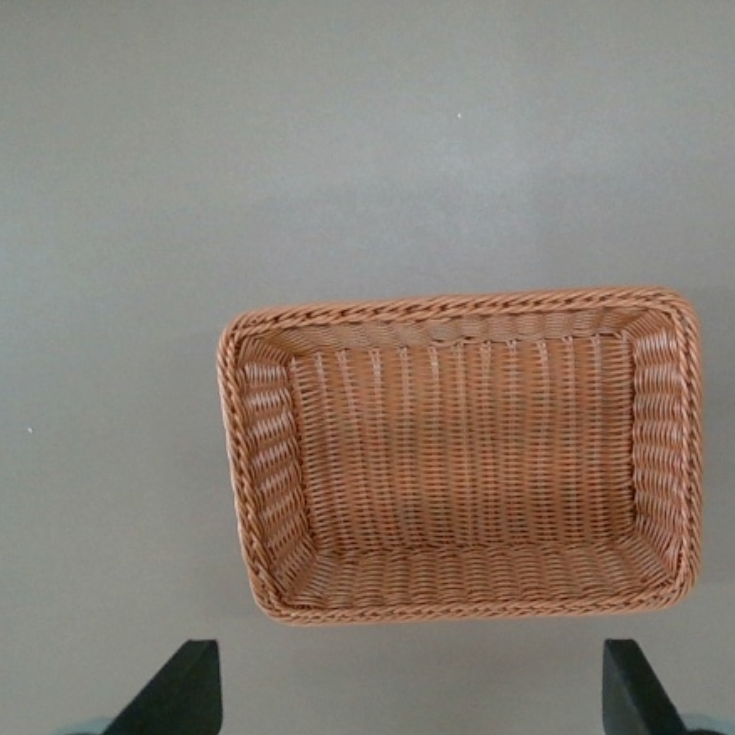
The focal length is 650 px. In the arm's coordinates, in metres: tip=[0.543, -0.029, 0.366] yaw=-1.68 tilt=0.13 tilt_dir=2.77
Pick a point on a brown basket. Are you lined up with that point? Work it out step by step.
Brown basket: pixel (446, 456)
Where the gripper would land: (456, 388)
Gap right in the image ≈ -0.010 m
Gap up in the image ≈ -0.055 m
Image right, in the arm's axes = (cos(yaw), sin(yaw)) = (cos(-1.68), sin(-1.68)) = (-0.109, -0.994)
Image up, in the arm's axes = (-sin(yaw), cos(yaw)) = (0.994, -0.109)
Move = gap right × image right + gap up × image up = -0.010 × (-0.109, -0.994) + (-0.055) × (0.994, -0.109) = (-0.054, 0.016) m
Goal = tip + move = (0.543, -0.029) + (-0.054, 0.016) = (0.489, -0.013) m
Distance to move = √((-0.054)² + 0.016²) = 0.056 m
Lined up (within 0.02 m)? 0.056 ≥ 0.02, so no
